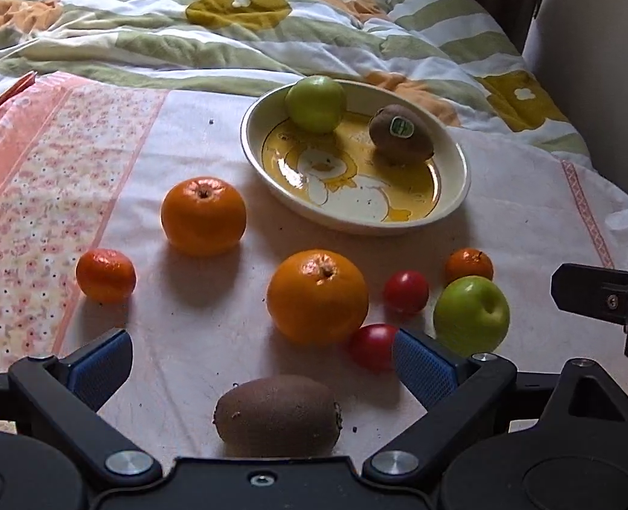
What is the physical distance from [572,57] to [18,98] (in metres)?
1.366

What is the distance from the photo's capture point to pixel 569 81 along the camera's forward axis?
1113mm

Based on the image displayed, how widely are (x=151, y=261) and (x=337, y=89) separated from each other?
22.3cm

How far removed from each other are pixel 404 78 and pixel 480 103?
166 millimetres

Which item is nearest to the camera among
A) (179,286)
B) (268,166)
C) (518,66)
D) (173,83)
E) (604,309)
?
(604,309)

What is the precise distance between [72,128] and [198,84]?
16.60 inches

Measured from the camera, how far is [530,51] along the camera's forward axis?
4.298 feet

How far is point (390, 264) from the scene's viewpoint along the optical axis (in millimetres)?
337

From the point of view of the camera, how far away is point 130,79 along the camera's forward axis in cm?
76.8

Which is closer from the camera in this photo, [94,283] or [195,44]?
[94,283]

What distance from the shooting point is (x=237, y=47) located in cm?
83.8

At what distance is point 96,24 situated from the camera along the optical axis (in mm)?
853

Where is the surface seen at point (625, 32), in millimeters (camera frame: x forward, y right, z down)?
(840, 820, -540)

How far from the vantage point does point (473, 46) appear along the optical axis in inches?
40.10

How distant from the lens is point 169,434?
0.755 feet

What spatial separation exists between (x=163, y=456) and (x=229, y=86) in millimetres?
678

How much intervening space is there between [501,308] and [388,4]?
1.191m

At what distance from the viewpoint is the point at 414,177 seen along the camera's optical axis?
0.396 meters

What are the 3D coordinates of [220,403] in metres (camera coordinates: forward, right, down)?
(0.226, -0.048, 0.079)

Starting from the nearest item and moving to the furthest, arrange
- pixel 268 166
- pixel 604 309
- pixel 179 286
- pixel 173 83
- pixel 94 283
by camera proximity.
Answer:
pixel 604 309 < pixel 94 283 < pixel 179 286 < pixel 268 166 < pixel 173 83

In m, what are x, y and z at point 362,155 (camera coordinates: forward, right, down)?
(0.404, 0.045, -0.090)

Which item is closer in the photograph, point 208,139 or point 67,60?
point 208,139

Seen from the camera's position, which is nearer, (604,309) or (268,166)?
(604,309)
